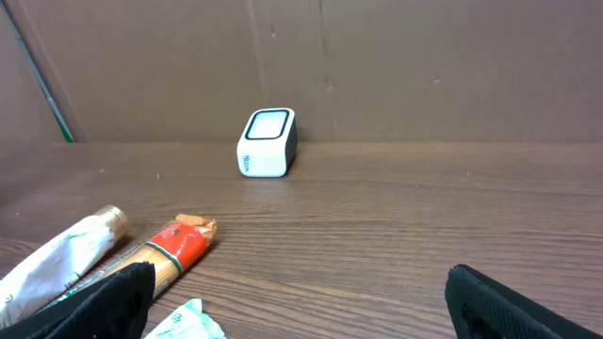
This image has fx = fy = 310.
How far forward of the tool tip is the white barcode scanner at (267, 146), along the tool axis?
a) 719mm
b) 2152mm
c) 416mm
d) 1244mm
c

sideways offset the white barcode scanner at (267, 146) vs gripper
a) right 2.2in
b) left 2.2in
b

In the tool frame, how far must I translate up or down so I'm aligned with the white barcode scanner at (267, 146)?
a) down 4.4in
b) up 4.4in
a

